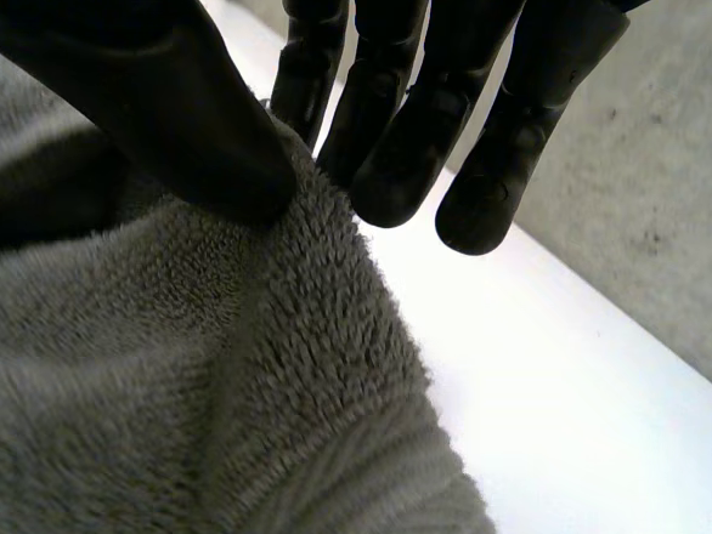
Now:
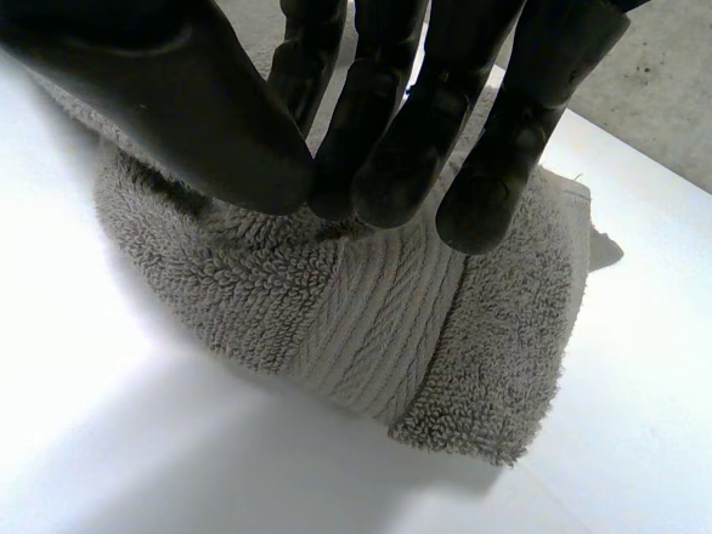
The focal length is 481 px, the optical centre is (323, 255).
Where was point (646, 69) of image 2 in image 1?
[656, 238]
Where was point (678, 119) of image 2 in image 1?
[691, 301]
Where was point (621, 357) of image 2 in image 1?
out of view
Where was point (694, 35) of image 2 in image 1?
out of view
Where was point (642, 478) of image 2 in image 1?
out of view
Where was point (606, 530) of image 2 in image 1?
out of view
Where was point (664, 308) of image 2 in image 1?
out of view
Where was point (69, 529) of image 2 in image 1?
out of view
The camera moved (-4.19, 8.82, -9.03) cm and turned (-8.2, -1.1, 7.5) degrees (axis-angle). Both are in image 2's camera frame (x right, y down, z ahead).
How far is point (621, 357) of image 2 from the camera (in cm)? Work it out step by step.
In image 1: out of view, so can't triangulate
Depth by eye ~ 24.3 cm
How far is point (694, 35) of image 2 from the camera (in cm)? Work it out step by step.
In image 1: out of view, so can't triangulate
Depth by eye ~ 51.6 cm
